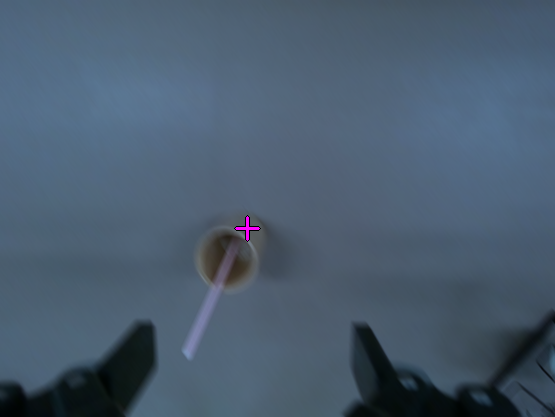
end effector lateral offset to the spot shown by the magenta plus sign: Left: 30mm.
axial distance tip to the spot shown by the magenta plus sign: 301mm.
